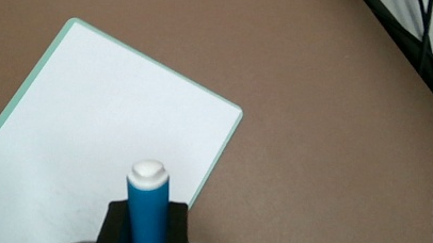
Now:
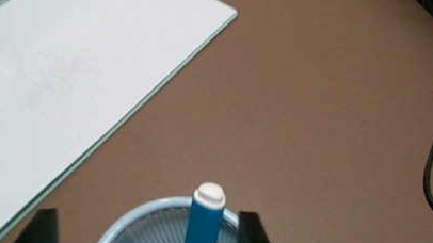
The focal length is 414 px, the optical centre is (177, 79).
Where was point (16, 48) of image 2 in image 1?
[31, 188]
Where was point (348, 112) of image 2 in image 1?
[359, 223]
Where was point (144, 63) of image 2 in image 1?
hidden
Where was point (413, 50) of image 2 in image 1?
[415, 139]
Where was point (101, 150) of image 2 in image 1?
out of view
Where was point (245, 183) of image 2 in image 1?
out of view
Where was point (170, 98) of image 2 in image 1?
[195, 230]
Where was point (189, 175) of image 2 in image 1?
out of view
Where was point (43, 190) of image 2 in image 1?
out of view
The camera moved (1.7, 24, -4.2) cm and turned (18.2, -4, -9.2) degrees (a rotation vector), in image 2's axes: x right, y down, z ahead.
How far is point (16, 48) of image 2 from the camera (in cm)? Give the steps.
In image 1: (31, 188)
Lens distortion: small
Without the rotation = (31, 188) rotated by (-18.2, 4, 9.2) degrees = (17, 314)
Parallax in y = 314 - 48 = 266 px
Pixels from centre = 314 - 79 = 235 px
Depth = (focal length · move down - pixels from centre · move ahead) / parallax = (414 · 24 - 235 · (-4.2)) / 266 = (9936 - (-987)) / 266 = 10923 / 266 = 41.1 cm
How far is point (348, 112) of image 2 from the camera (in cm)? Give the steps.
In image 1: (359, 223)
Lens distortion: small
Without the rotation = (359, 223) rotated by (-18.2, 4, 9.2) degrees = (393, 444)
Parallax in y = 444 - 112 = 332 px
Pixels from centre = 444 - 79 = 365 px
Depth = (focal length · move down - pixels from centre · move ahead) / parallax = (414 · 24 - 365 · (-4.2)) / 332 = (9936 - (-1533)) / 332 = 11469 / 332 = 34.5 cm
